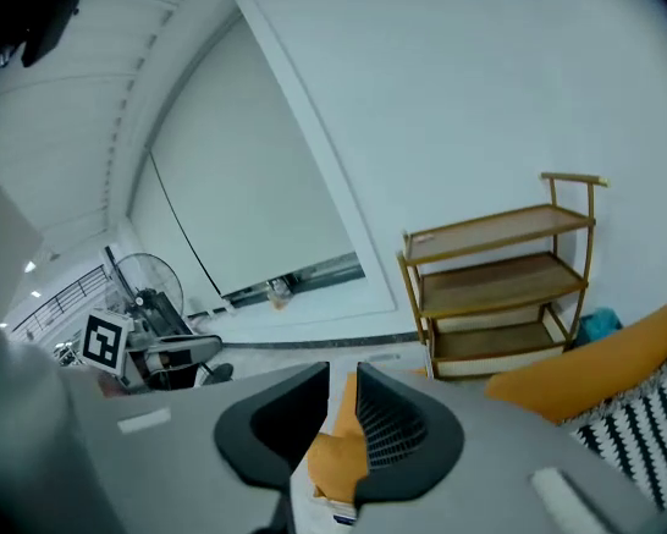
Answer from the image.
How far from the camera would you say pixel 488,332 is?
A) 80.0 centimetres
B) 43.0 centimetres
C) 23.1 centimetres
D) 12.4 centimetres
A)
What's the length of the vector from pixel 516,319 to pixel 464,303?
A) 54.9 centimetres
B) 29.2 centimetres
A)
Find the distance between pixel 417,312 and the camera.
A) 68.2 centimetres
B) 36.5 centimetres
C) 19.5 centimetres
A)
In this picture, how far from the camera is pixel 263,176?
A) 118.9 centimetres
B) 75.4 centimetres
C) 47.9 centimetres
A)
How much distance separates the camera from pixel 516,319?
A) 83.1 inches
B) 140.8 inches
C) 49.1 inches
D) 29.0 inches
D)
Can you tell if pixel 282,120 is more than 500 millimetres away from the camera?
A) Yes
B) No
A)
